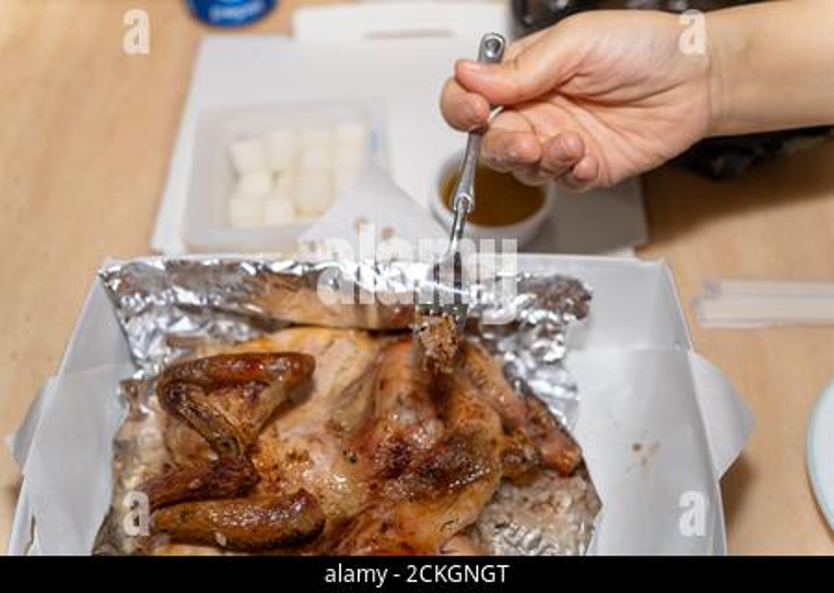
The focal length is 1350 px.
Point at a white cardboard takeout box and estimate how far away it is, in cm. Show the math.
Pixel: (616, 428)
Endpoints: (15, 440), (744, 406)
Span in pixels = sqrt((744 - 15)^2 + (440 - 406)^2) = 730 px
Physical span ≈ 33.3 cm
Depth = focal length * physical span / span in pixels = 1350 * 33.3 / 730 = 61.6 cm
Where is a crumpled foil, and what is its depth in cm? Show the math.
Pixel: (377, 302)
Endpoints: (102, 269), (573, 410)
Span in pixels = sqrt((573 - 102)^2 + (410 - 269)^2) = 492 px
Physical span ≈ 23.4 cm
Depth = focal length * physical span / span in pixels = 1350 * 23.4 / 492 = 64.2 cm
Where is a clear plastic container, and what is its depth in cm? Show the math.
Pixel: (225, 173)
Endpoints: (184, 221), (377, 100)
Span in pixels = sqrt((377 - 184)^2 + (221 - 100)^2) = 228 px
Physical span ≈ 12.8 cm
Depth = focal length * physical span / span in pixels = 1350 * 12.8 / 228 = 75.8 cm
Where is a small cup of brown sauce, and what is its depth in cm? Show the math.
Pixel: (495, 204)
Endpoints: (438, 189), (547, 217)
Span in pixels = sqrt((547 - 438)^2 + (217 - 189)^2) = 113 px
Physical span ≈ 6.0 cm
Depth = focal length * physical span / span in pixels = 1350 * 6.0 / 113 = 71.7 cm
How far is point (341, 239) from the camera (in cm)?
66.4
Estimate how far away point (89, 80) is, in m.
0.821
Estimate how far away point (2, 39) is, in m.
0.822
